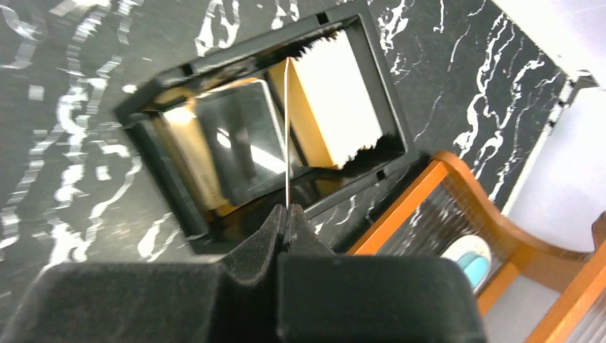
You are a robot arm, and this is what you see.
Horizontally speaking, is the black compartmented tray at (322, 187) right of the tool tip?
yes
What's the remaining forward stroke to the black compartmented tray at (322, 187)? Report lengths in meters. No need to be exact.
0.06 m
